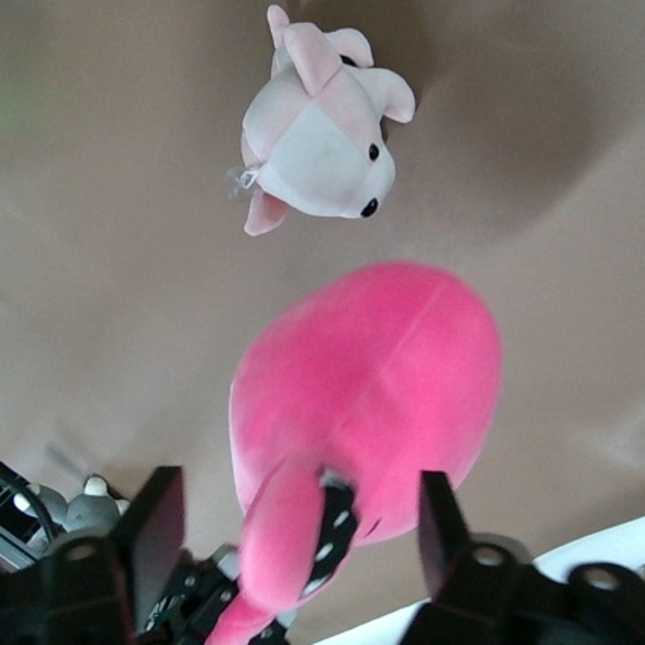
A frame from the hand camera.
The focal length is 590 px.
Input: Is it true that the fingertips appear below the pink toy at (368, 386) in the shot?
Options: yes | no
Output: yes
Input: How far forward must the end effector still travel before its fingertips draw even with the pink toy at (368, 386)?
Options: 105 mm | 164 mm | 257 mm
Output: 105 mm
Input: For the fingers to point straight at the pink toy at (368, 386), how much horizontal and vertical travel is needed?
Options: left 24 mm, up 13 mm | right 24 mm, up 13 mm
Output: right 24 mm, up 13 mm
